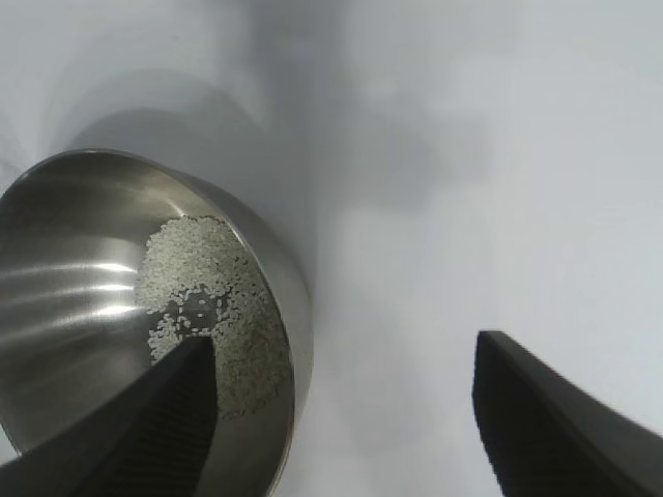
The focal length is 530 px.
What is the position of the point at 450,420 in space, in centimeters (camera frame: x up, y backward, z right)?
(-10.1, -29.3, 6.3)

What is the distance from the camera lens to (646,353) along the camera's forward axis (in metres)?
0.260

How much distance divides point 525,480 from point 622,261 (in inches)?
7.80

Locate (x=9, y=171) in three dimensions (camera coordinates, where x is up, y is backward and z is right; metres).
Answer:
(0.047, -0.383, -0.232)

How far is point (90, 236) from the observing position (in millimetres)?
321

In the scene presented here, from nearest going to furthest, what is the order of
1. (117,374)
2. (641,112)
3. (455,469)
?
1. (641,112)
2. (455,469)
3. (117,374)

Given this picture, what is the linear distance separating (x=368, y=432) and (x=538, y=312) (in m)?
0.119

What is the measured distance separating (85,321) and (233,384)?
3.97 inches

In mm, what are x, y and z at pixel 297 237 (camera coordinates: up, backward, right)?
(-1, -314, -22)

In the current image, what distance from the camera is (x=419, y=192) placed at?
0.947 feet

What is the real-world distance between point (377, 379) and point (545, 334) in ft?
0.309

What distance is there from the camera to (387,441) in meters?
0.306

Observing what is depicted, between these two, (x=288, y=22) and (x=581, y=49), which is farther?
(x=288, y=22)

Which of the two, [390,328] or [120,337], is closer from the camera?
[390,328]

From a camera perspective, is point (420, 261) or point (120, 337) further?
point (120, 337)

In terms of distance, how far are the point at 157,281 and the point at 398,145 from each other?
0.587ft

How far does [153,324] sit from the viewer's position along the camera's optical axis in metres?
0.350

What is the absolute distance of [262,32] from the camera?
0.311m

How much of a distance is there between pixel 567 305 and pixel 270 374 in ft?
0.563

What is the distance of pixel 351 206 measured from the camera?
30.1 centimetres

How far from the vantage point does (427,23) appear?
0.920ft

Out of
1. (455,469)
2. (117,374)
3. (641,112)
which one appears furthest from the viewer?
(117,374)

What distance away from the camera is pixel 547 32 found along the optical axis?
0.861 feet
